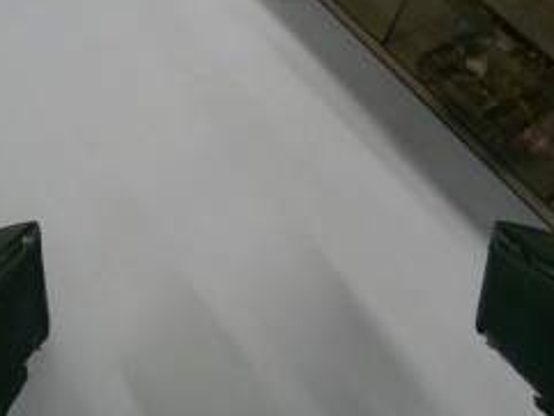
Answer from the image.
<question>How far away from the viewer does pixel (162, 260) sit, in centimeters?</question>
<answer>13.0 centimeters</answer>
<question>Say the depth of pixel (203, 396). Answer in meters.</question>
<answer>0.115 meters</answer>
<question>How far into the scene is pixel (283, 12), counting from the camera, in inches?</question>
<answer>7.2 inches</answer>
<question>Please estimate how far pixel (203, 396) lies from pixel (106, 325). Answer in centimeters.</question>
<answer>2.9 centimeters</answer>
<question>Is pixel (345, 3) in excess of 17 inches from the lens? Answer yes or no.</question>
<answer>no</answer>
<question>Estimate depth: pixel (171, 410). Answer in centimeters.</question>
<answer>11.3 centimeters</answer>
